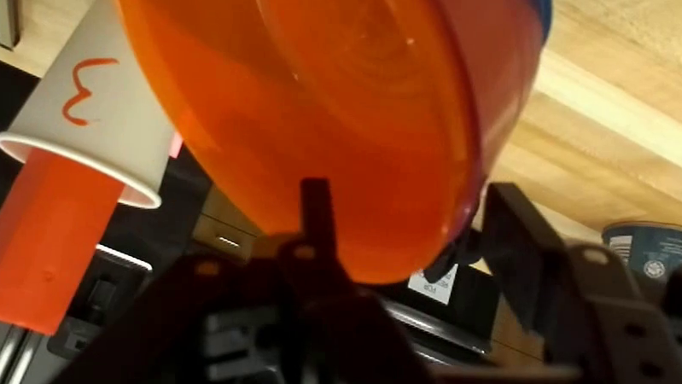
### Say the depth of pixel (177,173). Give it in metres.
2.438 meters

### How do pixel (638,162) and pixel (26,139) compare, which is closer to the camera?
pixel (26,139)

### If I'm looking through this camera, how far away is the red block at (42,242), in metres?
0.257 meters

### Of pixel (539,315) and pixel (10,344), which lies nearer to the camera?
pixel (539,315)

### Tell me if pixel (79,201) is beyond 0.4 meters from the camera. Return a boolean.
false

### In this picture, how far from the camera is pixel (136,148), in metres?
0.264 meters

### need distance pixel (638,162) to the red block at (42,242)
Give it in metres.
0.269 meters

